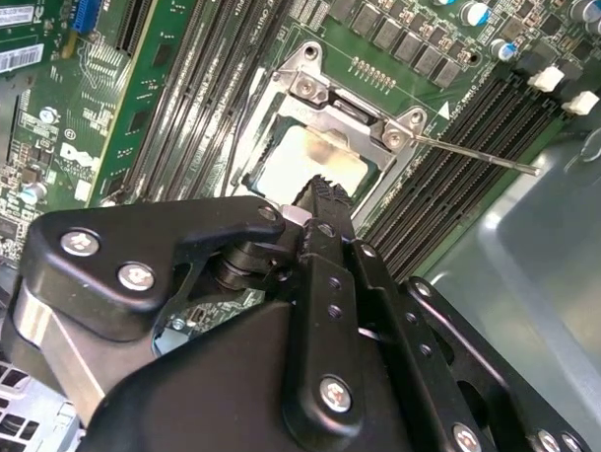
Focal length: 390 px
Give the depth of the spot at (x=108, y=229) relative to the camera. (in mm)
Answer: About 76 millimeters from the camera.
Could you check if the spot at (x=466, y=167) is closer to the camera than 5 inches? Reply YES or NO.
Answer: NO
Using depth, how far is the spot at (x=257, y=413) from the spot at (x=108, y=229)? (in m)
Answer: ~0.045 meters
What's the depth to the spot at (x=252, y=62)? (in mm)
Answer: I'd estimate 165 millimeters.
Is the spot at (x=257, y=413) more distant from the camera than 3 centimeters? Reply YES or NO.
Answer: YES
